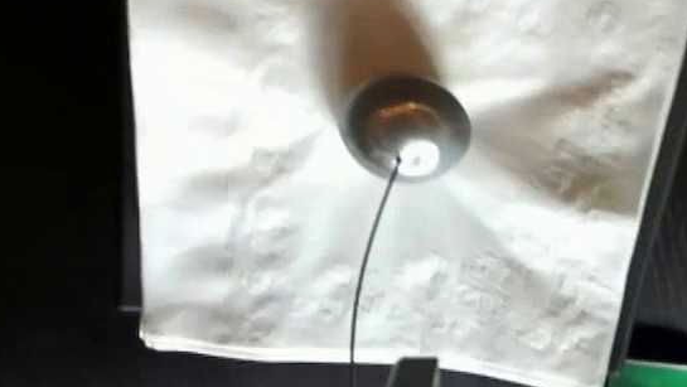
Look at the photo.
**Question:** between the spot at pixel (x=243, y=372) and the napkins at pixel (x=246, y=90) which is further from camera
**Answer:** The spot at pixel (x=243, y=372) is further.

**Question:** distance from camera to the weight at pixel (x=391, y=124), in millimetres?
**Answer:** It's 283 mm away.

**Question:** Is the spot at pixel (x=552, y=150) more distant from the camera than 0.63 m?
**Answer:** no

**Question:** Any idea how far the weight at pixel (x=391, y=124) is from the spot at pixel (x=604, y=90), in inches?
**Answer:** About 2.7 in apart.

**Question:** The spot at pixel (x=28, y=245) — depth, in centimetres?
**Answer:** Maybe 44.8 cm.

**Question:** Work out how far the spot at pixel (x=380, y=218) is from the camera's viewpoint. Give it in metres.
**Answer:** Depth: 0.317 m.

